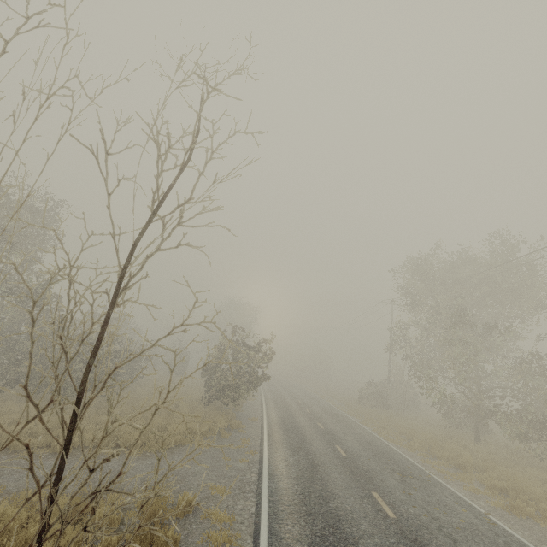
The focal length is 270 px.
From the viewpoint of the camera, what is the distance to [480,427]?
71.9 ft

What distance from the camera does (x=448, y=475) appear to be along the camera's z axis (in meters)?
12.3

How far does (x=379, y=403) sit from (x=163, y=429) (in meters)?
24.2

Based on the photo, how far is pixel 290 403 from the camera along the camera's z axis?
2528cm

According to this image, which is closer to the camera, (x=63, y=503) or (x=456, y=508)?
(x=63, y=503)

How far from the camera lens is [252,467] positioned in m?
10.6

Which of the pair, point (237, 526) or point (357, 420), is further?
point (357, 420)

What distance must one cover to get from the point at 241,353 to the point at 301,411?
808 cm

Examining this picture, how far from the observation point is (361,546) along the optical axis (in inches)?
247

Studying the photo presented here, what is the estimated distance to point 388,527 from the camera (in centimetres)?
716

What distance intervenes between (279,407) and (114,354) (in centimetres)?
1355

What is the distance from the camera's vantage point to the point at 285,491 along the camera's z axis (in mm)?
8578

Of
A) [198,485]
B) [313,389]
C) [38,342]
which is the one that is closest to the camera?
[198,485]

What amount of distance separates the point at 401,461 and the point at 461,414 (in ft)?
47.5

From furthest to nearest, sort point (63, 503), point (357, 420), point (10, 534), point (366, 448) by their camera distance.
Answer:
point (357, 420)
point (366, 448)
point (63, 503)
point (10, 534)

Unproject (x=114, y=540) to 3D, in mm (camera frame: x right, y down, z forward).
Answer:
(-3210, 5379, 5508)

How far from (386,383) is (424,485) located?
75.7 feet

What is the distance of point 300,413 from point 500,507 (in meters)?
13.2

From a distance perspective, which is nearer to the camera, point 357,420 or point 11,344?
point 11,344

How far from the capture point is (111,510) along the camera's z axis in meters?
6.85

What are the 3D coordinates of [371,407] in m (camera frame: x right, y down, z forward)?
(10.47, 14.31, 29.27)

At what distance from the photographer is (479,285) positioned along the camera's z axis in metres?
18.6

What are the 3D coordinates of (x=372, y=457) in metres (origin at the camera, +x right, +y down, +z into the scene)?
(4.60, 8.59, 12.75)
